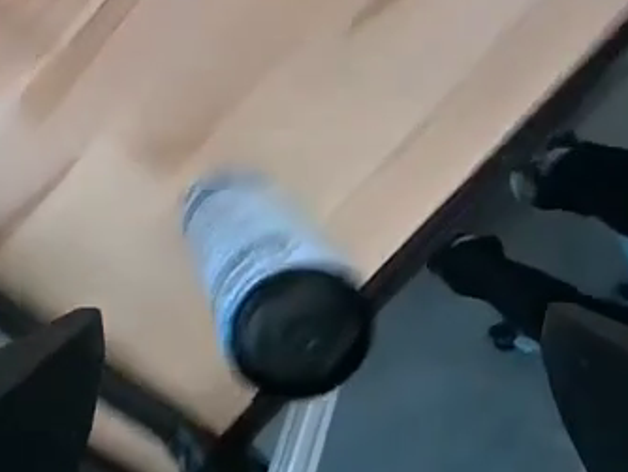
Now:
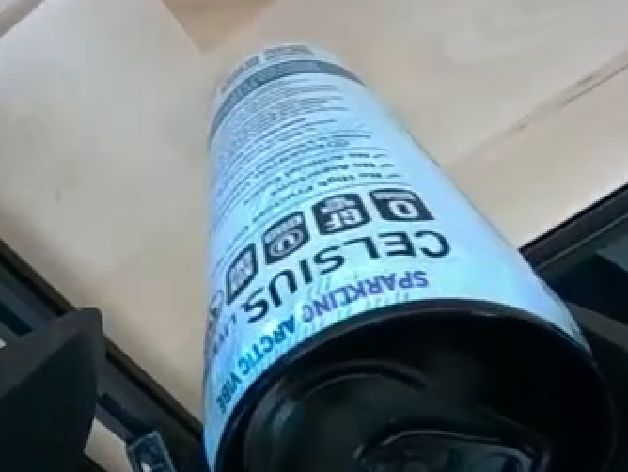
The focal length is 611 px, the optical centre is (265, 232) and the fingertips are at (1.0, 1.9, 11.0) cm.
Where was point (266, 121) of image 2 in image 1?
[213, 217]
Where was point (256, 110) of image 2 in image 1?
[207, 212]
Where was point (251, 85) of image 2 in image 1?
[199, 200]
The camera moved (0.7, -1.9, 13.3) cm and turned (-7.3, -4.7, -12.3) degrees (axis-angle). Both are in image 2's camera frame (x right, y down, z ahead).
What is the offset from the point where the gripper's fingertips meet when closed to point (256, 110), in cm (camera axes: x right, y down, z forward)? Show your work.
Same point in image 1: (207, 212)
Lens distortion: small
Without the rotation = (207, 212) rotated by (7.3, 4.7, 12.3) degrees = (271, 127)
Parallax in y = 127 - 110 = 17 px
Pixels from centre = 127 - 232 = -105 px
Depth = (focal length × move down - pixels from centre × move ahead) / parallax = (611 × (-1.9) - (-105) × 13.3) / 17 = (-1160.9 - (-1396.5)) / 17 = 235.6 / 17 = 13.9 cm
Right of the camera = (x - centre x) × depth / focal length = (256 - 265) × 13.9 / 611 = -0.2 cm
Down from the camera = (y - centre y) × depth / focal length = (110 - 232) × 13.9 / 611 = -2.8 cm
From the fingertips = (right, down, depth) - fingertips = (-0.2, -2.8, 13.9) - (1.0, 1.9, 11.0) = (-1.2, -4.7, 2.9) cm
Is that point where the fingertips would close? no
